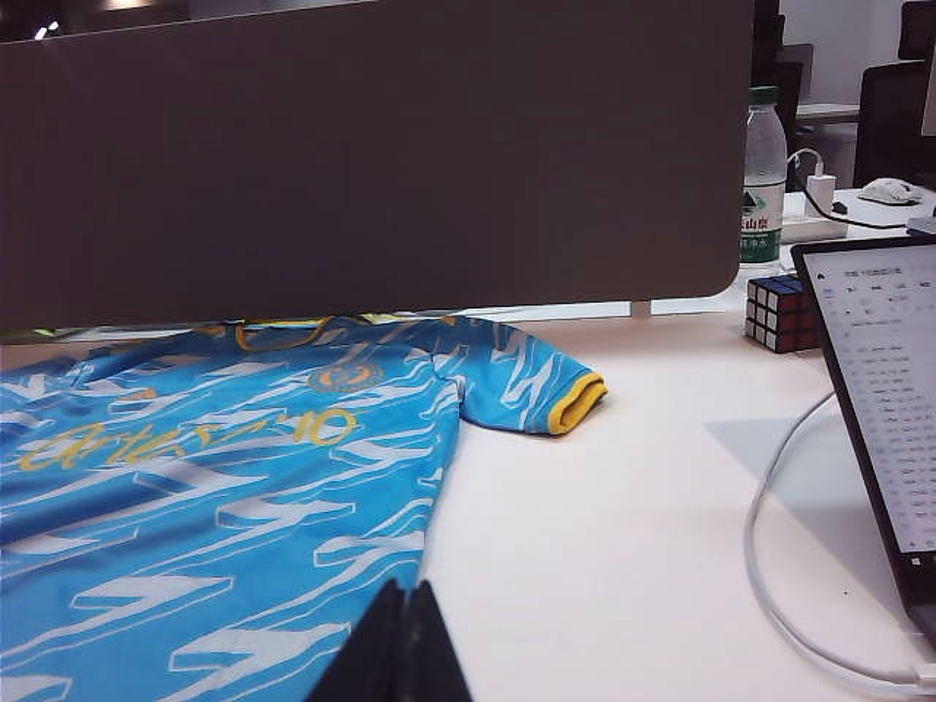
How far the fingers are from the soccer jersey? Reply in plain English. From the end effector fingertips to the soccer jersey it is 0.430 m.
